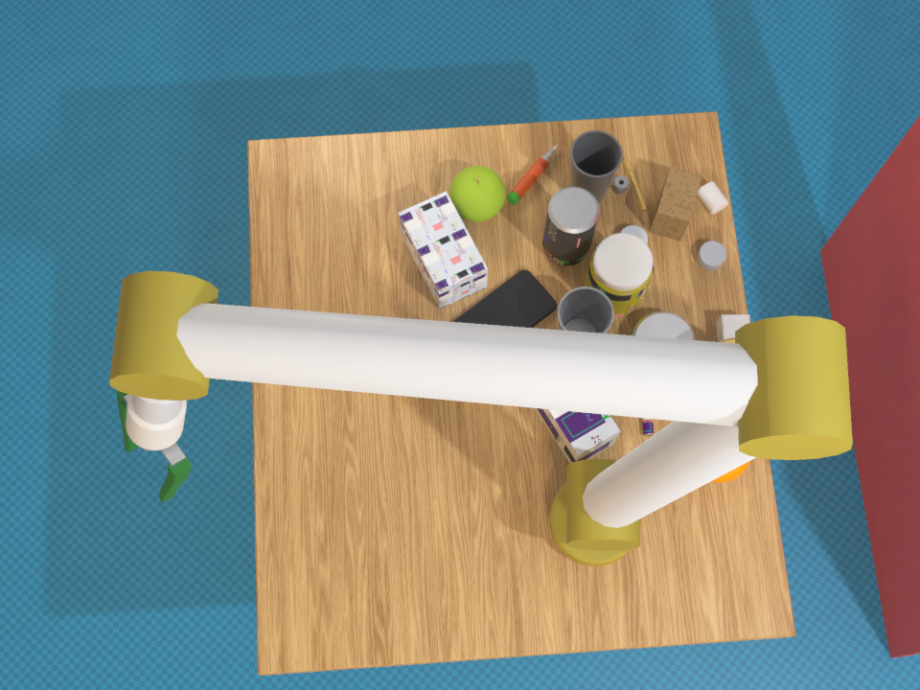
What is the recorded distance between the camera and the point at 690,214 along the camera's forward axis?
5.369 feet

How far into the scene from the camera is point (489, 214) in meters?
1.666

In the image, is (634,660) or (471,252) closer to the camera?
(471,252)

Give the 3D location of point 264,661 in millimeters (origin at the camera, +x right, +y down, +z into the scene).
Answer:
(-243, 392, 1526)

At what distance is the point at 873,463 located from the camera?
2137 mm

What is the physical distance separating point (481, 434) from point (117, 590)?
88.0cm

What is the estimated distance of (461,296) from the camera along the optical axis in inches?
65.49

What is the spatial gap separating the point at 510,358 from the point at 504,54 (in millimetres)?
1595

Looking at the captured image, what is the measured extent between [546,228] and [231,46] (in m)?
1.127

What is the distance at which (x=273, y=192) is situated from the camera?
1722 mm

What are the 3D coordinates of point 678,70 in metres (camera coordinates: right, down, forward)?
(0.439, -0.550, 2.470)

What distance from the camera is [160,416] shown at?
3.934ft

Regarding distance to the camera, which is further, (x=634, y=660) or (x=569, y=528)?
(x=634, y=660)

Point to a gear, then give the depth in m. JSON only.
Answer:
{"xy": [620, 185], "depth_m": 1.707}

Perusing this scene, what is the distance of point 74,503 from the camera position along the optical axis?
2.197 metres

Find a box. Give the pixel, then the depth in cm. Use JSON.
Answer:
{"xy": [443, 249], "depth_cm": 162.0}

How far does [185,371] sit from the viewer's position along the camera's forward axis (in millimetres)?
1067

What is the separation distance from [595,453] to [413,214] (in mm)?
396

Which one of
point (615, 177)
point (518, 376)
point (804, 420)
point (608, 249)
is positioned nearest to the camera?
point (804, 420)
